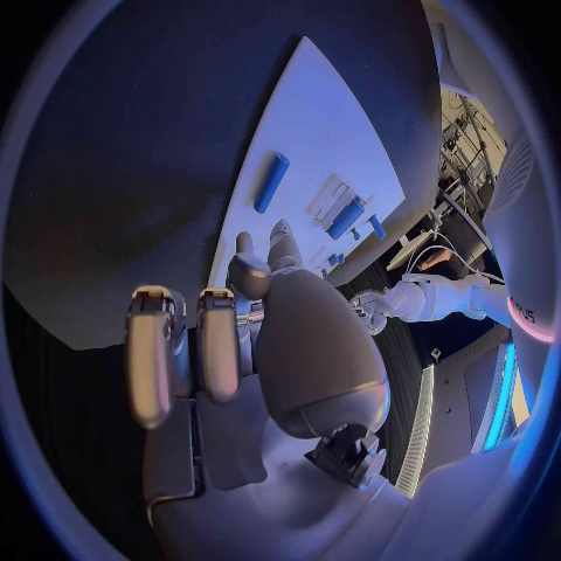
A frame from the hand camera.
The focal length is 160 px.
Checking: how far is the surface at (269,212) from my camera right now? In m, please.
It's about 0.176 m away.
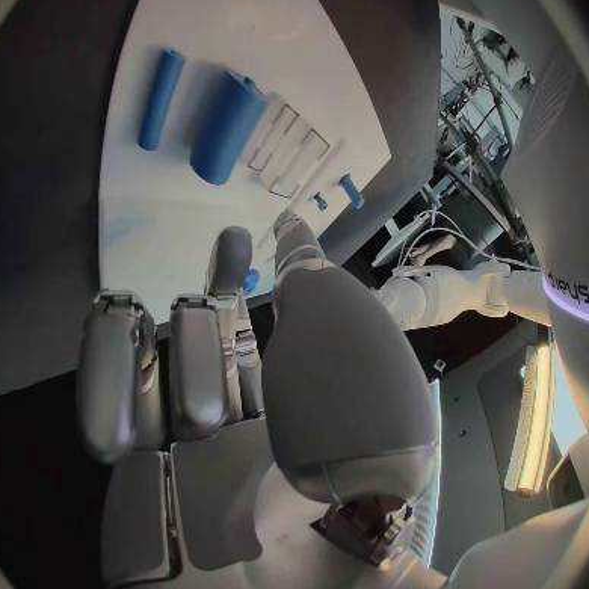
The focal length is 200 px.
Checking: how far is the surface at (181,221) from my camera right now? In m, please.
It's about 0.174 m away.
